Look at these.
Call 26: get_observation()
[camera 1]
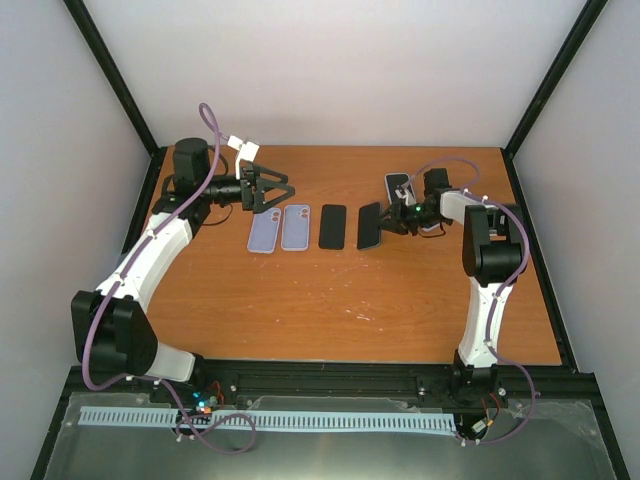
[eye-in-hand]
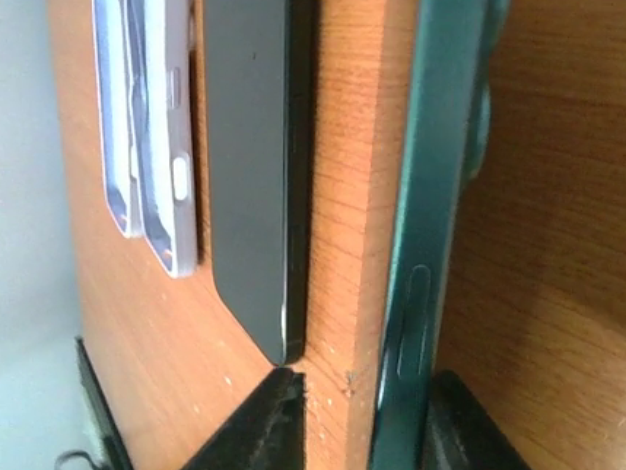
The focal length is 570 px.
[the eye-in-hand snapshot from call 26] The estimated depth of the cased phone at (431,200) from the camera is 3.0 inches.
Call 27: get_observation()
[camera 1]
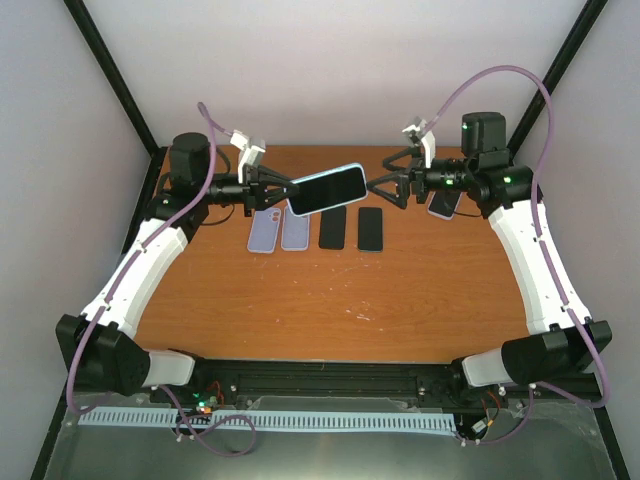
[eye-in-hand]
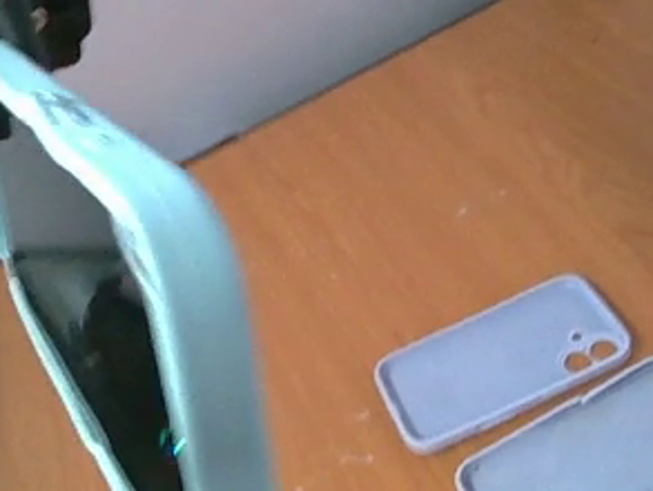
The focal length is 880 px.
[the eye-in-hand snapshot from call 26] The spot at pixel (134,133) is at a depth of 12.7 inches.
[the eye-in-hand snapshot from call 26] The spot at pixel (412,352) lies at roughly 3.3 inches from the camera.
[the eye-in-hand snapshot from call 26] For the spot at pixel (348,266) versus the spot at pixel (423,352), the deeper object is the spot at pixel (348,266).
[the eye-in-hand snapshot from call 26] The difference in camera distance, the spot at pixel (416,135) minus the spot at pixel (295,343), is -5.0 inches.
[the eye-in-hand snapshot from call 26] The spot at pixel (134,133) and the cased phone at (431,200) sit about 10.9 inches from each other.
